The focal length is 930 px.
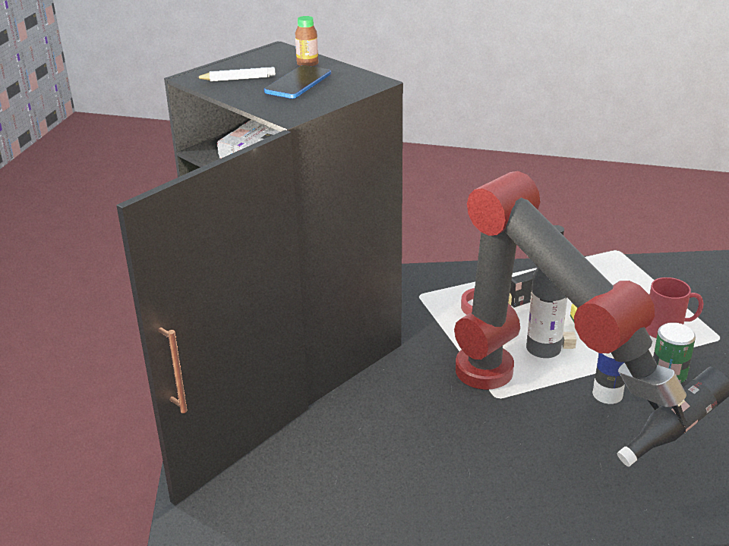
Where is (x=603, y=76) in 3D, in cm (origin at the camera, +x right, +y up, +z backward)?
(108.2, 89.3, -421.4)

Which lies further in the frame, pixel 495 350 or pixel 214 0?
pixel 214 0

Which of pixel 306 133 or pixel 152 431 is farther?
pixel 152 431

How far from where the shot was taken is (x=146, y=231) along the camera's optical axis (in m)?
1.39

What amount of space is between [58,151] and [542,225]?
11.543ft

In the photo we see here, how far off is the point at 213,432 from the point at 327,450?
9.19 inches

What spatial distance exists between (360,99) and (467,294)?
0.68m

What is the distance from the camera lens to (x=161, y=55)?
15.497ft

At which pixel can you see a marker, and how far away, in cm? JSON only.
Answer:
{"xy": [238, 74], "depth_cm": 174.4}

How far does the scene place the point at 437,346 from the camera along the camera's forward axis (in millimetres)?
2048

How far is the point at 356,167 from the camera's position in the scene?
1719 mm

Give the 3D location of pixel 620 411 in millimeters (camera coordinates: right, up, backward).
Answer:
(511, -277, -1860)

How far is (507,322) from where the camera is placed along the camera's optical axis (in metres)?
1.88

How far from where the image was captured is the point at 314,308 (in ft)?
5.85

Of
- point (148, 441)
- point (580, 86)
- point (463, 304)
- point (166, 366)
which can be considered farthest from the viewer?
point (580, 86)

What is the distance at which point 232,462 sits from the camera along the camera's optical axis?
5.734 feet

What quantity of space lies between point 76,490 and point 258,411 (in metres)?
1.18

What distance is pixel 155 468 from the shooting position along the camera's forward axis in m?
2.75
